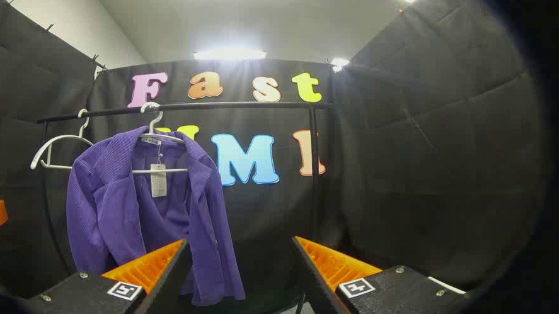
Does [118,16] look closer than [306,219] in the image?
No

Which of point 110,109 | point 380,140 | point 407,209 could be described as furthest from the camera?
point 380,140

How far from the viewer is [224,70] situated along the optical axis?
1.219 m

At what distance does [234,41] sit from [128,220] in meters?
2.897

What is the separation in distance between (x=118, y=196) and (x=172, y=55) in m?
3.112

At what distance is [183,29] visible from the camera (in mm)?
1907

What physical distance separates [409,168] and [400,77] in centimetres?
46.6

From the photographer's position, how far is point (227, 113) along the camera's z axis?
1.098 metres

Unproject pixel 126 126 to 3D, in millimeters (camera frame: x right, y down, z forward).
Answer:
(-926, -208, 974)

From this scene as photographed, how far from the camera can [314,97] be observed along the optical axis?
1.259m

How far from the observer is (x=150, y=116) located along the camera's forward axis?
102.9 centimetres

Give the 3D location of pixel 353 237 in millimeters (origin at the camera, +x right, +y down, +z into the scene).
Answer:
(397, 460, 914)

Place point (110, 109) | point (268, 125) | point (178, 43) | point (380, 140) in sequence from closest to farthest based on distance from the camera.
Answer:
1. point (110, 109)
2. point (380, 140)
3. point (268, 125)
4. point (178, 43)

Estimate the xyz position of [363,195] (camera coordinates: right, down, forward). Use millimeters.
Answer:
(427, 217, 942)

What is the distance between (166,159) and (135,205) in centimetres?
17.1

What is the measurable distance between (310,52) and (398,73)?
7.946 ft

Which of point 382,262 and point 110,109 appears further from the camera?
point 382,262

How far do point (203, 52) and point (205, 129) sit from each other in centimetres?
222.7

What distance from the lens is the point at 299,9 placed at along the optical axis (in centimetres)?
180.8

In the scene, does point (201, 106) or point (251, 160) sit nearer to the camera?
point (201, 106)

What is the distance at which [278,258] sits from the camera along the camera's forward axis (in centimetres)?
93.8

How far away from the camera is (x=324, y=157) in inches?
45.27

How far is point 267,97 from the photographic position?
1201mm
